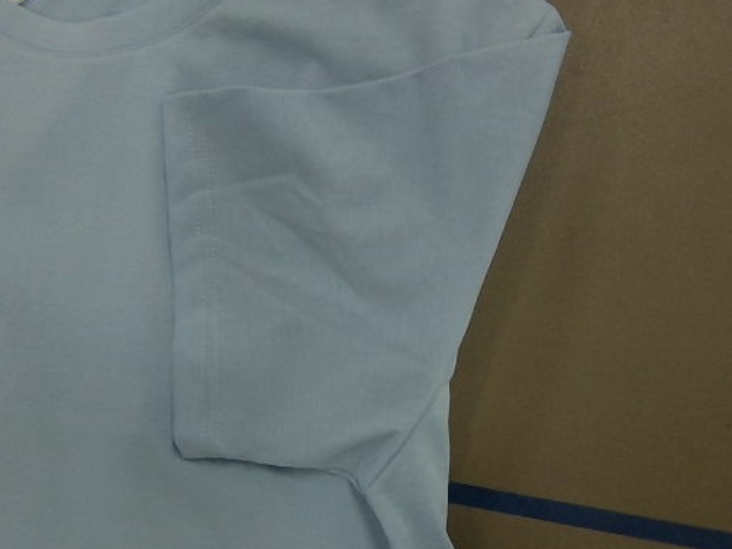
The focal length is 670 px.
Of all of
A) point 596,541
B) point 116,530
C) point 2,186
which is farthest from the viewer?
point 2,186

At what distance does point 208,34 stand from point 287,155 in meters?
0.074

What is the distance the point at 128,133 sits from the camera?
1.106ft

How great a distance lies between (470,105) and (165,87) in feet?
0.491

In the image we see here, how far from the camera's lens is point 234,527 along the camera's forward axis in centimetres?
31.1

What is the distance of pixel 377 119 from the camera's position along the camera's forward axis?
32.6 centimetres

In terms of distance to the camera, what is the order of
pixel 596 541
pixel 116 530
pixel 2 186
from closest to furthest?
pixel 596 541 < pixel 116 530 < pixel 2 186

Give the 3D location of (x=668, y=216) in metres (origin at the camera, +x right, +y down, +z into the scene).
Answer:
(0.139, -0.027, 0.306)

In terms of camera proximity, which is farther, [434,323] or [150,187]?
[150,187]

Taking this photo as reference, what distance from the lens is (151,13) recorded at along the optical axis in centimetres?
34.2

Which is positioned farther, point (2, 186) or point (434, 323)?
point (2, 186)

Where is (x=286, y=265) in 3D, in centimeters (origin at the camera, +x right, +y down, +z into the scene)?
(-3.8, -0.4, 32.2)

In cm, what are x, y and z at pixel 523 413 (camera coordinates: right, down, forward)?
(7.3, 6.4, 30.5)

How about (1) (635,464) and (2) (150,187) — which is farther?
(2) (150,187)

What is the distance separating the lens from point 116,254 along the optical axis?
330 mm

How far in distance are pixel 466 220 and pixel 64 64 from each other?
8.48 inches

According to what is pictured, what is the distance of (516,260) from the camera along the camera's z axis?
31.2cm

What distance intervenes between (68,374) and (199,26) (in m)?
0.182

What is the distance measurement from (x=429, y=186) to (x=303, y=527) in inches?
6.73

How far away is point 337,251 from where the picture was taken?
0.321 metres

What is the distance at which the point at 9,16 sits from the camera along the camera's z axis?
34.9 cm

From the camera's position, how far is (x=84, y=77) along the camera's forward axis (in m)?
0.342

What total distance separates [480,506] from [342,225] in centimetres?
14.6
